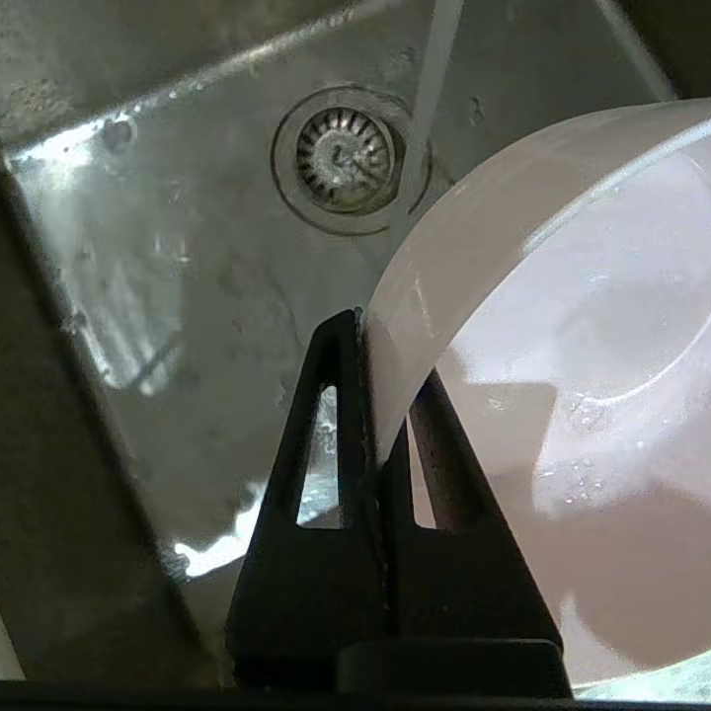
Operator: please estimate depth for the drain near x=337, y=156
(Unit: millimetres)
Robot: 483
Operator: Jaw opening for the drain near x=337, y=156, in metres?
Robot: 0.097
